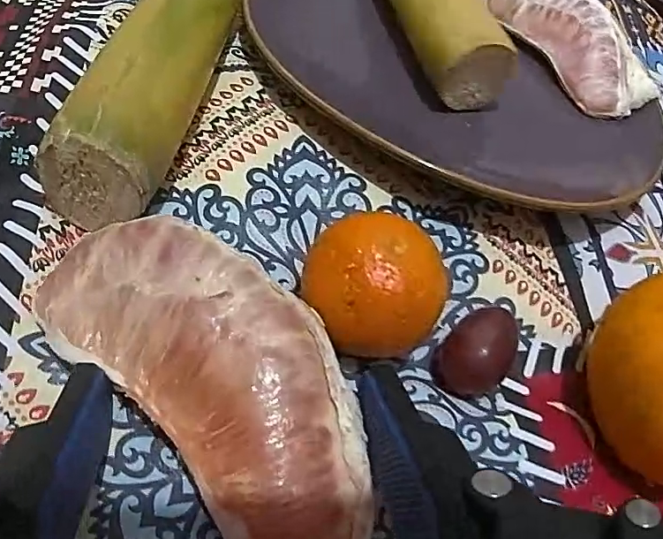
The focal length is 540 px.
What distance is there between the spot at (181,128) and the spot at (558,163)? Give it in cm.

13.3 centimeters

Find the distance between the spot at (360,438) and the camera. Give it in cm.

11.0 centimeters

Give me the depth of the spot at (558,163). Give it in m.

0.186 meters

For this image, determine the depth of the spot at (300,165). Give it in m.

0.166 meters

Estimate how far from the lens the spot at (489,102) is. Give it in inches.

8.0 inches

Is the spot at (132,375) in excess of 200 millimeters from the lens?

no

